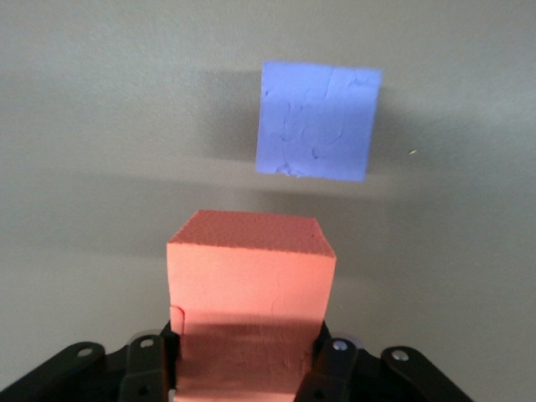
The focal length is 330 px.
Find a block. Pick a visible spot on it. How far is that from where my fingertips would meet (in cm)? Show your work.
Where the fingertips would meet: at (250, 327), depth ≈ 16.4 cm
Block: at (249, 275), depth ≈ 11.4 cm
Ahead = object depth - fingertip depth = 11.4 - 16.4 = -5.0 cm
Right of the fingertips ≈ 0.3 cm
Down from the fingertips ≈ -3.7 cm
Distance = √(ahead² + right² + down²) = √((-5.0)² + 0.3² + (-3.7)²) = 6.2 cm
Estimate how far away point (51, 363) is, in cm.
10.1
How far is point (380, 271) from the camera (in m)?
0.26
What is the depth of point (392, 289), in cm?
26.7
